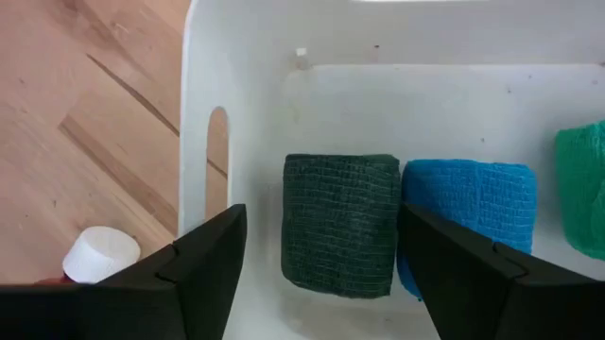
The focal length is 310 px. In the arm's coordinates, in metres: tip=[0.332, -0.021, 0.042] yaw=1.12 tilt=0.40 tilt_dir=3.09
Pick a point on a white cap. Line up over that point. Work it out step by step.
White cap: at (106, 250)
Where the gripper would land: (331, 221)
Offset right in the image ≈ -0.112 m
Offset up in the image ≈ -0.021 m
Image right, in the arm's axes = (cos(yaw), sin(yaw)) = (cos(1.12), sin(1.12)) = (0.436, 0.900)
Image up, in the arm's axes = (-sin(yaw), cos(yaw)) = (-0.900, 0.436)
Move = offset right × image right + offset up × image up = -0.112 × (0.436, 0.900) + (-0.021) × (-0.900, 0.436) = (-0.030, -0.110) m
Goal = tip + move = (0.332, -0.021) + (-0.030, -0.110) = (0.302, -0.131) m
Distance to move = √((-0.030)² + (-0.110)²) = 0.114 m
Lined up to begin with (within 0.02 m)? 0.114 ≥ 0.02, so no
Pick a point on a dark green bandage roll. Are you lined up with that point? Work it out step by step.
Dark green bandage roll: at (341, 188)
Where the gripper would land: (331, 221)
Offset right in the image ≈ 0.004 m
Offset up in the image ≈ 0.013 m
Image right, in the arm's axes = (cos(yaw), sin(yaw)) = (cos(1.12), sin(1.12)) = (0.436, 0.900)
Image up, in the arm's axes = (-sin(yaw), cos(yaw)) = (-0.900, 0.436)
Move = offset right × image right + offset up × image up = 0.004 × (0.436, 0.900) + 0.013 × (-0.900, 0.436) = (-0.010, 0.009) m
Goal = tip + move = (0.332, -0.021) + (-0.010, 0.009) = (0.322, -0.012) m
Distance to move = √((-0.010)² + 0.009²) = 0.013 m
Lined up (within 0.02 m)? 0.013 < 0.02, so yes
